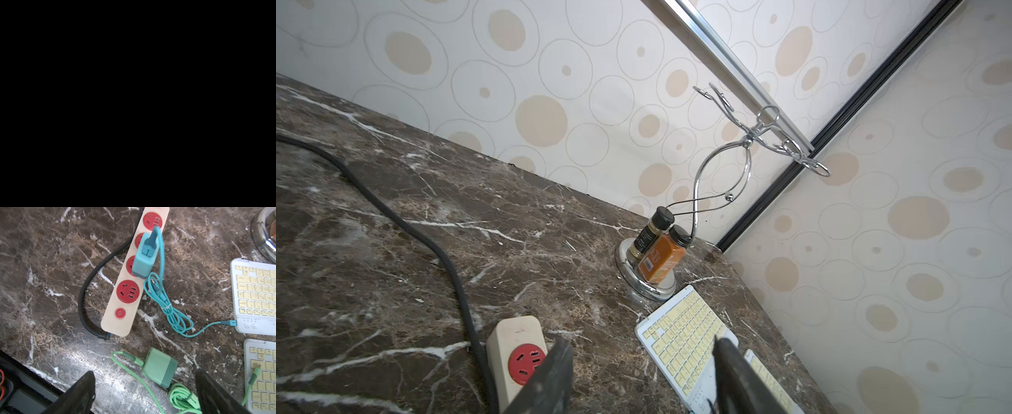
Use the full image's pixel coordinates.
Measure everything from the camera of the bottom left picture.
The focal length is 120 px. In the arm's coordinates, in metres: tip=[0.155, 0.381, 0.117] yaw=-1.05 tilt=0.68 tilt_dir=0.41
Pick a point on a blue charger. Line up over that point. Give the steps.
Blue charger: pixel (143, 260)
Spot straight below the gripper: (140, 354)
Gap right in the picture ≈ 0.000 m
Gap up in the picture ≈ 0.117 m
Picture right, in the arm's axes = (cos(yaw), sin(yaw)) = (cos(-1.05), sin(-1.05)) = (0.498, -0.867)
Picture up, in the arm's axes = (-sin(yaw), cos(yaw)) = (0.867, 0.498)
Move = gap right × picture right + gap up × picture up = 0.000 × (0.498, -0.867) + 0.117 × (0.867, 0.498) = (0.101, 0.058) m
New position = tip + move = (0.155, 0.381) + (0.101, 0.058) = (0.256, 0.439) m
Length of the move = √(0.101² + 0.058²) = 0.116 m
Already lined up (within 0.02 m)? 0.116 ≥ 0.02, so no
